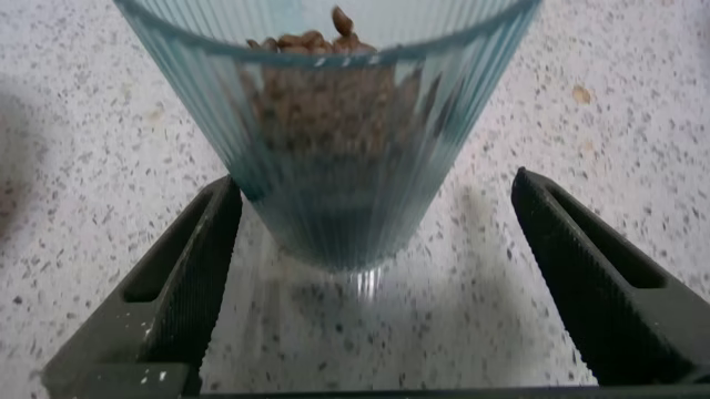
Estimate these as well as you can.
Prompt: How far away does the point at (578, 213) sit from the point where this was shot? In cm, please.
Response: 9.4 centimetres

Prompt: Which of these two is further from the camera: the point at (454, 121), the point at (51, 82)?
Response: the point at (51, 82)

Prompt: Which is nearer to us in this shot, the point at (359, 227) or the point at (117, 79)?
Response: the point at (359, 227)

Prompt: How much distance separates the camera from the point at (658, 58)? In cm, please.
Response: 20.3 centimetres

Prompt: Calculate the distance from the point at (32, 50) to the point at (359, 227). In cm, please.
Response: 24.7 centimetres

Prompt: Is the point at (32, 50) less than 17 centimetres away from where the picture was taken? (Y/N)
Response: N

